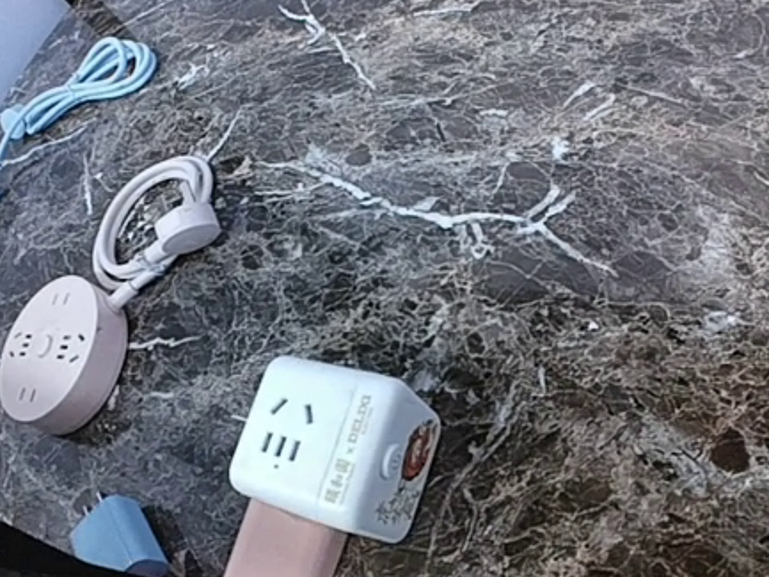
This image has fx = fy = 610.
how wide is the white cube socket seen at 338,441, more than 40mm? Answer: Yes.
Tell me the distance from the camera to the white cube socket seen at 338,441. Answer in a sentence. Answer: That's 207mm.
